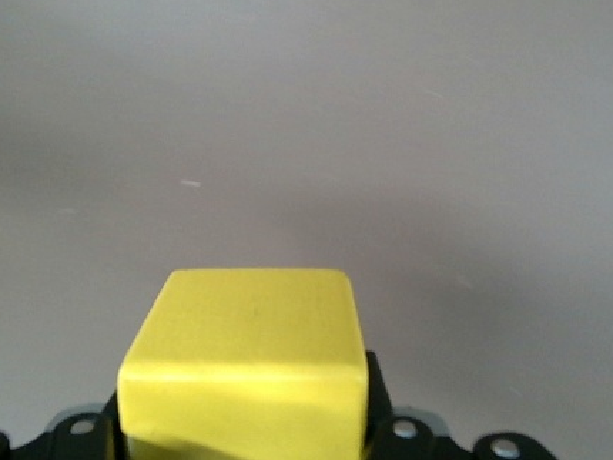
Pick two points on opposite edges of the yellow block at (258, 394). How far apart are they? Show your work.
Actual span ≈ 5.0 cm
Opposite edges: (119, 394), (365, 394)
Apparent span = 365 - 119 = 246 px
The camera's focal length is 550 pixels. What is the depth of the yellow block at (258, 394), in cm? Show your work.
Depth = focal length · actual span / apparent span = 550 · 5.0 / 246 = 11.2 cm
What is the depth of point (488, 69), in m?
0.391
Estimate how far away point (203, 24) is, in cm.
40.0
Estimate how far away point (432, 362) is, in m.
0.437
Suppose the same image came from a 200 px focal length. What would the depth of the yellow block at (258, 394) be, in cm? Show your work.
Depth = focal length · actual span / apparent span = 200 · 5.0 / 246 = 4.1 cm
